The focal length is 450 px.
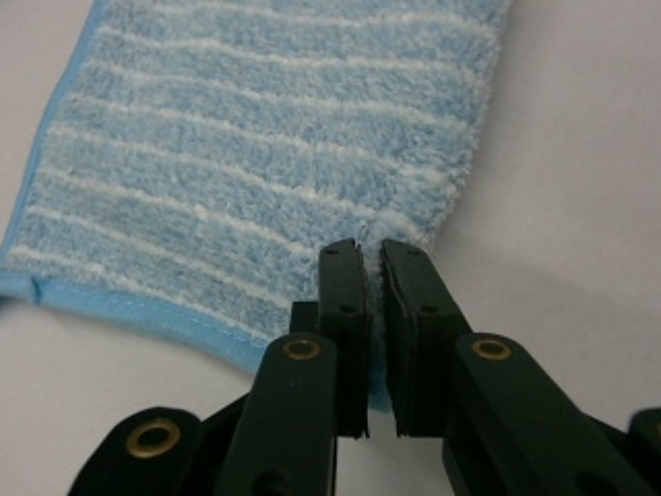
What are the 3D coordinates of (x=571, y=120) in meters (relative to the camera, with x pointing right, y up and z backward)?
(0.067, 0.035, -0.124)

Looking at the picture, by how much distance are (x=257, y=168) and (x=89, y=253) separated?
0.063 m

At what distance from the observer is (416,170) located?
0.323ft

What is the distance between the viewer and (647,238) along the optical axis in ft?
0.355

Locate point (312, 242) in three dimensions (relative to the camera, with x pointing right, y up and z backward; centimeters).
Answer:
(-0.4, 0.1, -10.5)

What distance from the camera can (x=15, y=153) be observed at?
189mm

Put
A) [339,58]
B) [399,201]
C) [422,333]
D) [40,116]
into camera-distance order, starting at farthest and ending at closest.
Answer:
[40,116] > [339,58] > [399,201] > [422,333]

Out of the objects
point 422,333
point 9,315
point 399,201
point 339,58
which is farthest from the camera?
point 9,315

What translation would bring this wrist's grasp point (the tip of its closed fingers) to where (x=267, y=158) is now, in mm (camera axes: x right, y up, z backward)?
(-25, 30, -6)

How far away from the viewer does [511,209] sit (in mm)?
120

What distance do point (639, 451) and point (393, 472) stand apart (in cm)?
6.5

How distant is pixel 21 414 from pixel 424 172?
0.144 m

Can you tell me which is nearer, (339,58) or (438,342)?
(438,342)

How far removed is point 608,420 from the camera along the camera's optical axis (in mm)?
97

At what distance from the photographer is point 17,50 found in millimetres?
218

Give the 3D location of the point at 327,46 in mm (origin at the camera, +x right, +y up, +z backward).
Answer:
(-1, 57, -128)

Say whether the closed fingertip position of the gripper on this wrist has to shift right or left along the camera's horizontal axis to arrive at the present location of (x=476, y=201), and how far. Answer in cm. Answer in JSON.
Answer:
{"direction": "right", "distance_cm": 3.2}

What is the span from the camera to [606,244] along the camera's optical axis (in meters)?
0.110

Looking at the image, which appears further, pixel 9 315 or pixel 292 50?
pixel 9 315

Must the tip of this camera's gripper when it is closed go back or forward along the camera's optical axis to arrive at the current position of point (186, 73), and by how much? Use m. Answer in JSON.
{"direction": "forward", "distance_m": 0.036}

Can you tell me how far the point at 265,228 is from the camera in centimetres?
11.2

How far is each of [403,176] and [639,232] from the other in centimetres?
6.1

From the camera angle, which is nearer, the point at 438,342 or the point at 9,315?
the point at 438,342

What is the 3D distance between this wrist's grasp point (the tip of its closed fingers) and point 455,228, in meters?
0.030

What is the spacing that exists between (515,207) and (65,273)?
0.443 ft

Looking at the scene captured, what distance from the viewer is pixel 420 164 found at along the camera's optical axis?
3.88 inches

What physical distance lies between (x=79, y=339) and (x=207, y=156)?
73mm
